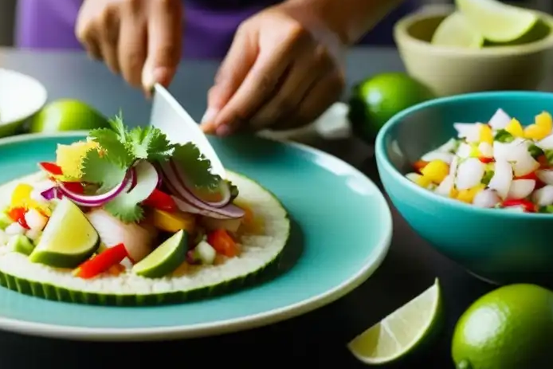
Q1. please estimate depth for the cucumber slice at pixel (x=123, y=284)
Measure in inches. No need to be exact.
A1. 35 in

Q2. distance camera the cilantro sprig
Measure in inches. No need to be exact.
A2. 37 in

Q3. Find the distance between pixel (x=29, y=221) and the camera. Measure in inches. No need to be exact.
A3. 37 in

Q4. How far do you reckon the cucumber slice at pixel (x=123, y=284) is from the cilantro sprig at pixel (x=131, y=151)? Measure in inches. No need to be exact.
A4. 3 in

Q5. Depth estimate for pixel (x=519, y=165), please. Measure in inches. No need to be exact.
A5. 37 in

